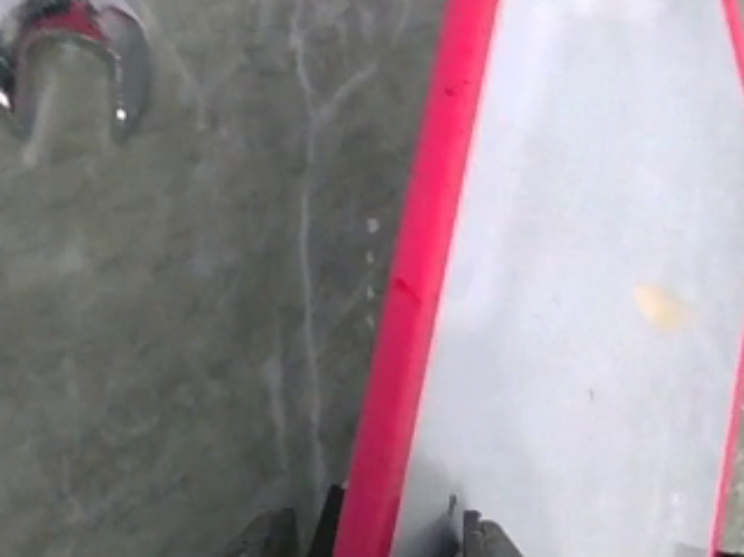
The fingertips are 6.0in off the tabletop.
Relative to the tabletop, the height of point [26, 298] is 0.0in.
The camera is 11.0in above the tabletop.
